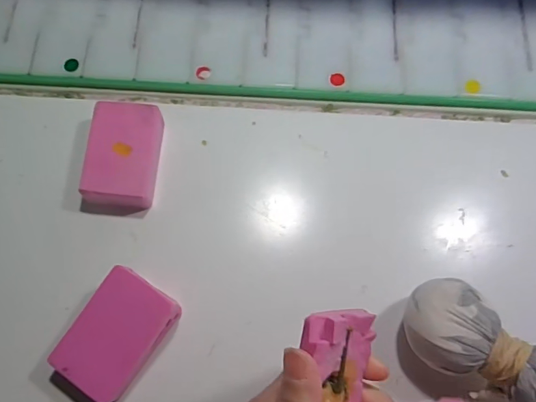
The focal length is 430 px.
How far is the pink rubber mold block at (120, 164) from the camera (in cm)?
28.4
